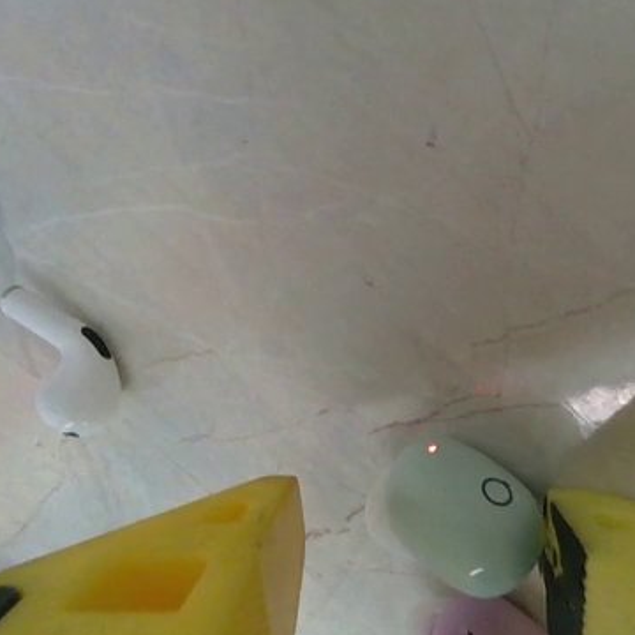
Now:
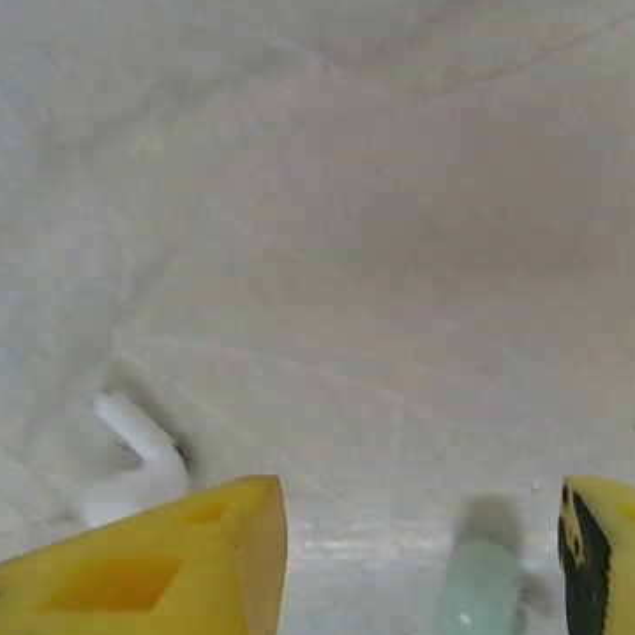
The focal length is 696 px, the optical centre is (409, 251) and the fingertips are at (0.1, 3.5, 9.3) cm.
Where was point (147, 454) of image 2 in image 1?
[61, 345]
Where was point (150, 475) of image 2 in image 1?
[71, 366]
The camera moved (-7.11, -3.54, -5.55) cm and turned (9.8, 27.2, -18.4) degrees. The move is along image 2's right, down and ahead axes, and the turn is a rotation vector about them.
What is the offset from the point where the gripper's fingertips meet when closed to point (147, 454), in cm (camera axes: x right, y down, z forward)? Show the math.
In image 1: (61, 345)
Lens distortion: small
Without the rotation = (61, 345) rotated by (-9.8, -27.2, 18.4) degrees = (-610, 298)
Parallax in x = -610 - 147 = -757 px
Pixels from centre = -610 - 409 = -1019 px
Depth = (focal length · move right - pixels from centre · move ahead) / parallax = (696 · (-7.11) - (-1019) · (-5.55)) / (-757) = (-4948.56 - 5655.45) / (-757) = -10604.01 / (-757) = 14.0 cm
Right of the camera = (x - centre x) · depth / focal length = (147 - 409) · 14.0 / 696 = -5.3 cm
Down from the camera = (y - centre y) · depth / focal length = (454 - 251) · 14.0 / 696 = 4.1 cm
From the fingertips = (right, down, depth) - fingertips = (-5.3, 4.1, 14.0) - (0.1, 3.5, 9.3) = (-5.4, 0.6, 4.7) cm
Between the fingers? no
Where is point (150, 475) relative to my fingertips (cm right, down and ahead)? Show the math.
In image 1: (71, 366)
Lens distortion: small
Without the rotation = (71, 366) rotated by (-9.8, -27.2, 18.4) degrees = (-608, 334)
Parallax in x = -608 - 150 = -758 px
Pixels from centre = -608 - 409 = -1017 px
Depth = (focal length · move right - pixels from centre · move ahead) / parallax = (696 · (-7.11) - (-1017) · (-5.55)) / (-758) = (-4948.56 - 5644.35) / (-758) = -10592.91 / (-758) = 14.0 cm
Right of the camera = (x - centre x) · depth / focal length = (150 - 409) · 14.0 / 696 = -5.2 cm
Down from the camera = (y - centre y) · depth / focal length = (475 - 251) · 14.0 / 696 = 4.5 cm
From the fingertips = (right, down, depth) - fingertips = (-5.2, 4.5, 14.0) - (0.1, 3.5, 9.3) = (-5.3, 1.0, 4.7) cm
Between the fingers? no
